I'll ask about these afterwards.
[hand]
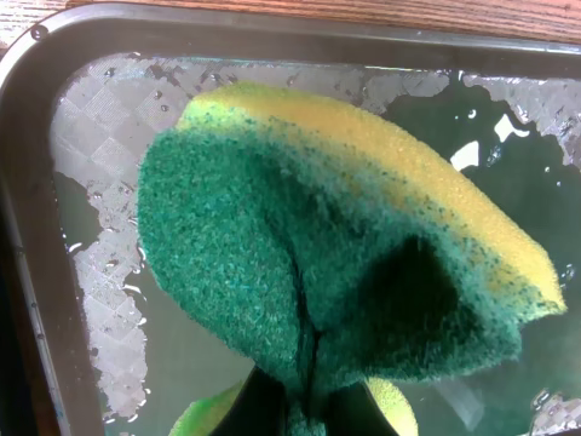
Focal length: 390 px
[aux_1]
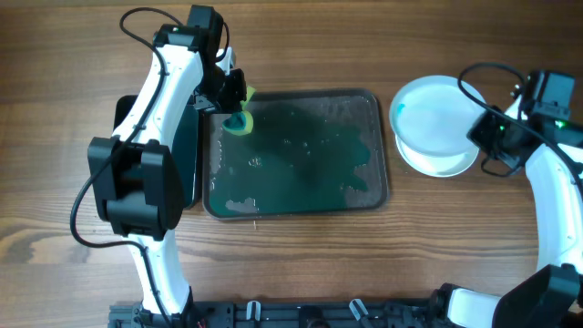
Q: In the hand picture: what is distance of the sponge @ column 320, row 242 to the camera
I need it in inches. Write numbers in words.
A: three inches
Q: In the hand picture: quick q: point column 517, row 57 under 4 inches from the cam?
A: no
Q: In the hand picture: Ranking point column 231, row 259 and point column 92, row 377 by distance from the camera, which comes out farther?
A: point column 92, row 377
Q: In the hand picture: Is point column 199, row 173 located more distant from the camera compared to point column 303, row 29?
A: no
